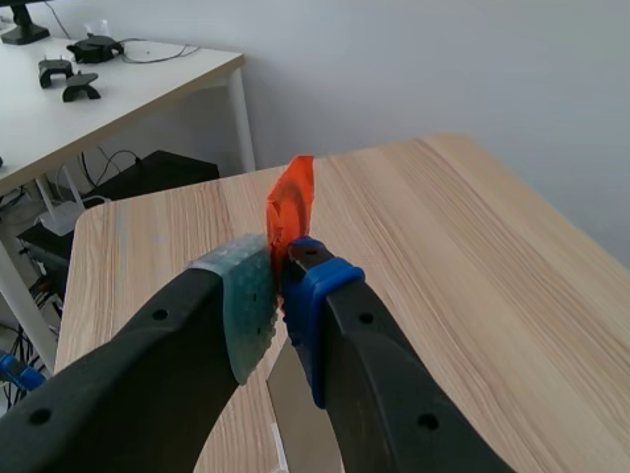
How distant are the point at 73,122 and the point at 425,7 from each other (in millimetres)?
710

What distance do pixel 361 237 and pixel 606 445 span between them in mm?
345

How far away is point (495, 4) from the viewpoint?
89.2cm

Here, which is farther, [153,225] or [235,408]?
[153,225]

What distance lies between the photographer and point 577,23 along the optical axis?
0.834 meters

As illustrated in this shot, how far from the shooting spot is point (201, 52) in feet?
4.265

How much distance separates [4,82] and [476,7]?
3.571 feet

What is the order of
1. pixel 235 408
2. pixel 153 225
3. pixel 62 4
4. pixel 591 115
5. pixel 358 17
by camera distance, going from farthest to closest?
pixel 62 4 → pixel 358 17 → pixel 591 115 → pixel 153 225 → pixel 235 408

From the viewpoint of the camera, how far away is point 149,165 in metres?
1.424

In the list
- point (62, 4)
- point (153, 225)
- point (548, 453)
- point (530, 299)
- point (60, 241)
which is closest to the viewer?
point (548, 453)

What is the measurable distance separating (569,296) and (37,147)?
89.3 centimetres

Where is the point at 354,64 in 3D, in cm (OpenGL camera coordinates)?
(8.6, 37.2, -111.9)

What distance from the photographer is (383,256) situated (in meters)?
0.610

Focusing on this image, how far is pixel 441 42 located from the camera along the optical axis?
98.5 cm

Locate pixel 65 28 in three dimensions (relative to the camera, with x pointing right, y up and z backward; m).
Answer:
(-0.746, 0.622, -1.557)

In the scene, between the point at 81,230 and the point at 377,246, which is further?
the point at 81,230

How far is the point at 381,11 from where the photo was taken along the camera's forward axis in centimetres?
101.8

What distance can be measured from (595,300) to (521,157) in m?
0.551

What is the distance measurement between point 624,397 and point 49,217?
48.16 inches

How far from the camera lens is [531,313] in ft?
1.703

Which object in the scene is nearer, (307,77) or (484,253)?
(484,253)

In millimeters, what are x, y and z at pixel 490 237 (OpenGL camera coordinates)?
(214, -1, -623)

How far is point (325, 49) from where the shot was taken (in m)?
1.138
